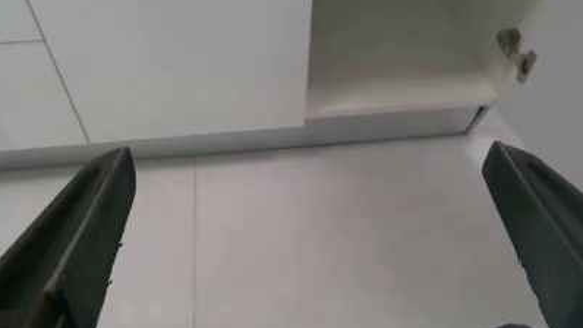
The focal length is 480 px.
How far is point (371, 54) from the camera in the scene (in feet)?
3.007

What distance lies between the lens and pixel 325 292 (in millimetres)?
748

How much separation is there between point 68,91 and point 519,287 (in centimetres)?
77.5

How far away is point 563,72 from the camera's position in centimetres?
71.8

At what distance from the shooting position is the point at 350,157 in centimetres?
93.0

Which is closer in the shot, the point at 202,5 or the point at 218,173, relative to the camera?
the point at 202,5

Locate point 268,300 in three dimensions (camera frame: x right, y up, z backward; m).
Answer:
(-0.037, -0.214, -0.735)

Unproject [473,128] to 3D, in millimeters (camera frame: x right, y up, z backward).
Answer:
(367, 72, -976)

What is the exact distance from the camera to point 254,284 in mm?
752

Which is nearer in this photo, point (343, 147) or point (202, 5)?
point (202, 5)

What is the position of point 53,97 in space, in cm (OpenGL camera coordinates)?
(-37.0, 10.3, -72.5)

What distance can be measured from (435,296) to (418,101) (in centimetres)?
32.9

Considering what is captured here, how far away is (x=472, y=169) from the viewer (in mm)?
916

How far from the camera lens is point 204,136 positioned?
87.9 cm

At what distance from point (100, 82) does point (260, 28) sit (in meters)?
0.258

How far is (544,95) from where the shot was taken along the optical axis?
76.3cm

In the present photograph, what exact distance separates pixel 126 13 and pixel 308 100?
1.075 ft

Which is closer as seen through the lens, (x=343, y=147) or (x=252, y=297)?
(x=252, y=297)

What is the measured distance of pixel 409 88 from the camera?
858 millimetres

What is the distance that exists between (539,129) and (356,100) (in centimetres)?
30.1

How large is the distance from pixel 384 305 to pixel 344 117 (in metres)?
0.348
